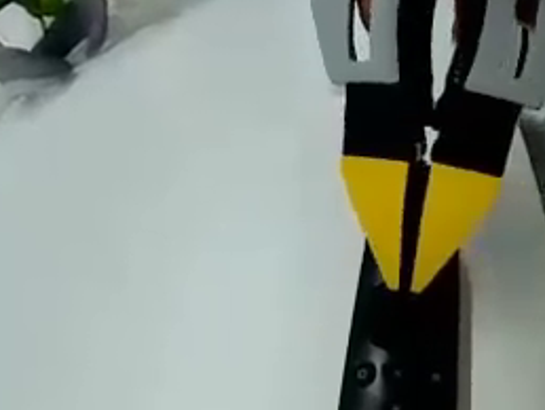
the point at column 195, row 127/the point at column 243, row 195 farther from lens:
the point at column 195, row 127
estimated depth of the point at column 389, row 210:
141mm
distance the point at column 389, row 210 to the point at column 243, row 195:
114mm
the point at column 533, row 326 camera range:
148mm
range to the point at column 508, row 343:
146mm
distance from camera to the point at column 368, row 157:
139mm
